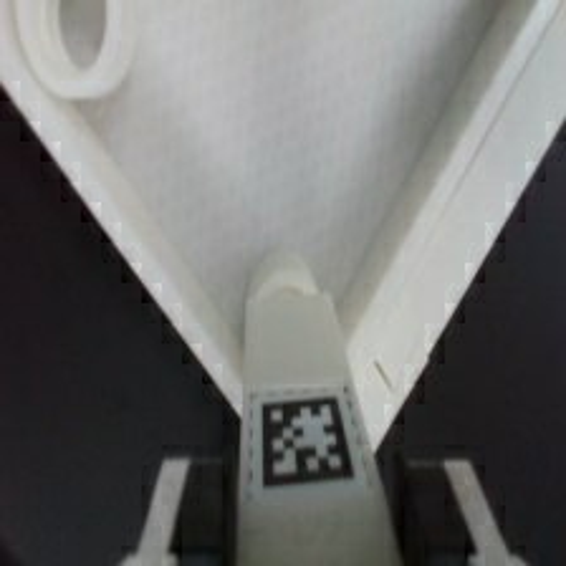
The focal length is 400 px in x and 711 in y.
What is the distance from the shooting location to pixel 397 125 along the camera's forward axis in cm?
17.9

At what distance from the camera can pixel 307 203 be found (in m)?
0.180

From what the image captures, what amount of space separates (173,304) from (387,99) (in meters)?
0.104

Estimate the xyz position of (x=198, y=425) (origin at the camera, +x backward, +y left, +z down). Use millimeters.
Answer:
(-191, 42, 40)

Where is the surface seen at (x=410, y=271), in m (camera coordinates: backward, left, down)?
(-0.161, -0.050, -0.002)

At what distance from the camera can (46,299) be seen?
0.578ft

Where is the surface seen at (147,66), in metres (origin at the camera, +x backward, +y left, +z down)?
(-0.165, 0.057, -0.049)

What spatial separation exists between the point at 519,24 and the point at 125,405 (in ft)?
0.628

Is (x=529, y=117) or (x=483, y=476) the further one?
(x=483, y=476)

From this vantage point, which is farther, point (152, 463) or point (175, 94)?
point (152, 463)

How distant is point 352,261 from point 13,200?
5.80 inches

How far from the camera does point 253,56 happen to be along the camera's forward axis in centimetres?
16.9

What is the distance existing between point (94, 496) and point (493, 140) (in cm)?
19.7

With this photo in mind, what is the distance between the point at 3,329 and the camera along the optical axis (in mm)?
176

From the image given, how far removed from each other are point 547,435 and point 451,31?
13.1 cm

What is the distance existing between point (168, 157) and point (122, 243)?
34 mm

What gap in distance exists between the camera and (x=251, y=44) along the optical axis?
168 millimetres

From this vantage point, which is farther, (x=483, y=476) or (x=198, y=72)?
(x=483, y=476)

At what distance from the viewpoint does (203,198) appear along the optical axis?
17.5 cm

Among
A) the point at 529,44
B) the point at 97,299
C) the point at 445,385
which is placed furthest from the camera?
the point at 445,385

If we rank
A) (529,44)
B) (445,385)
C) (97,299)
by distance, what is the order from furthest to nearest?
(445,385) → (97,299) → (529,44)

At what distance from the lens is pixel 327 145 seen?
0.177 meters

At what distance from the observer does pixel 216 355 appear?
0.155 metres
